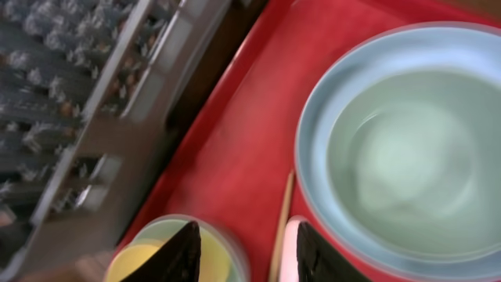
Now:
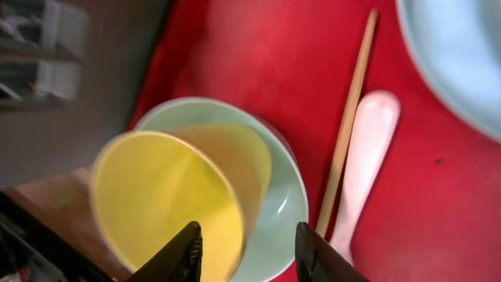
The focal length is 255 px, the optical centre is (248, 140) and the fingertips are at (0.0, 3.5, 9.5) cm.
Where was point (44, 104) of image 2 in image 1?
[77, 214]
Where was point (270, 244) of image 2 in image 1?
out of view
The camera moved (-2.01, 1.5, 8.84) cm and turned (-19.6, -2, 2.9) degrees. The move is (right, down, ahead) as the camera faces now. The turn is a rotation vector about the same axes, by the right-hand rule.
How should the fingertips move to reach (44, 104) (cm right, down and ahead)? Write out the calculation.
In image 1: (77, 214)
Lens distortion: small
With the camera's turn undone = (77, 214) rotated by (19.6, 2, -2.9) degrees = (98, 132)
Disparity in x = 98 - 44 = 54 px
Pixels from centre = 98 - 248 = -150 px
Depth = (focal length * move right - pixels from centre * move ahead) / disparity = (255 * (-2.01) - (-150) * 8.84) / 54 = (-512.55 - (-1326)) / 54 = 813.45 / 54 = 15.1 cm
Right of the camera: about -12.3 cm
Down from the camera: about -2.1 cm
From the fingertips = (right, down, depth) - fingertips = (-12.3, -2.1, 15.1) - (0.0, 3.5, 9.5) = (-12.3, -5.6, 5.6) cm
Would the fingertips close on that exact spot? no
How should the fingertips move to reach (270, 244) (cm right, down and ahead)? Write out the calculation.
In image 1: out of view, so can't triangulate
Depth by eye: about 17.2 cm
Right of the camera = (x - centre x) * depth / focal length = (270 - 248) * 17.2 / 255 = 1.5 cm
Down from the camera = (y - centre y) * depth / focal length = (244 - 140) * 17.2 / 255 = 7.0 cm
From the fingertips = (right, down, depth) - fingertips = (1.5, 7.0, 17.2) - (0.0, 3.5, 9.5) = (1.5, 3.5, 7.7) cm
Would the fingertips close on that exact spot? no
